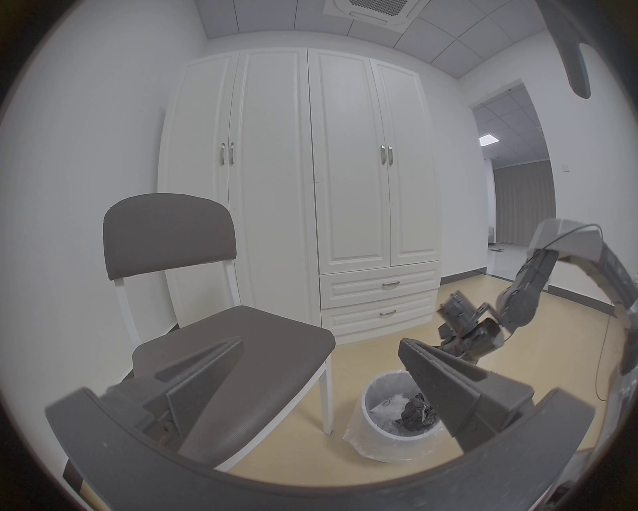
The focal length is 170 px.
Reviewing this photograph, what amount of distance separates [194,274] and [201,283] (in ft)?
0.180

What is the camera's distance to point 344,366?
775 millimetres

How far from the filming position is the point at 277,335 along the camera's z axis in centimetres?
36.6

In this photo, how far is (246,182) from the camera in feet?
2.342

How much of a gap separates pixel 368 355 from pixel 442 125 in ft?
7.805

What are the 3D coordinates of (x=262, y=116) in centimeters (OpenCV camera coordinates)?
(-27.0, -67.3, 66.8)

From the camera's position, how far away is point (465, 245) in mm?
1683

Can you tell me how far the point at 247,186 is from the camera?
2.355 feet

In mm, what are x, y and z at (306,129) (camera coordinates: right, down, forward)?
(-58, -613, 715)

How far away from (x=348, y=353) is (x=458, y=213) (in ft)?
6.236

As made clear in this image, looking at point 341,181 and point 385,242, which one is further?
point 385,242

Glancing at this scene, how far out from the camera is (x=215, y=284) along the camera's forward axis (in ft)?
2.479

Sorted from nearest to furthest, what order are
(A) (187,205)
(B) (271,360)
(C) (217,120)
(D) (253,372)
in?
(D) (253,372)
(B) (271,360)
(A) (187,205)
(C) (217,120)

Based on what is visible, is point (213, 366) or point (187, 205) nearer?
point (213, 366)

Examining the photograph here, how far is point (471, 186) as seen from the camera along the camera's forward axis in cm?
158.0

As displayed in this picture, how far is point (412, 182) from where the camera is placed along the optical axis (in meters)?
0.852

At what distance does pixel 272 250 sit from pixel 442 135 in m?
2.157

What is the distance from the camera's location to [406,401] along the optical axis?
0.371m

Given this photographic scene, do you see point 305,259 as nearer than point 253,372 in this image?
No

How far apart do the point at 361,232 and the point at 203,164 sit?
83.9 centimetres

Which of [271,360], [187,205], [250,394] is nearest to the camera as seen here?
[250,394]

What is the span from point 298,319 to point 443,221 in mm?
1730

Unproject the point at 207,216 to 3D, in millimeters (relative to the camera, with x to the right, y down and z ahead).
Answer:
(-338, -120, 460)
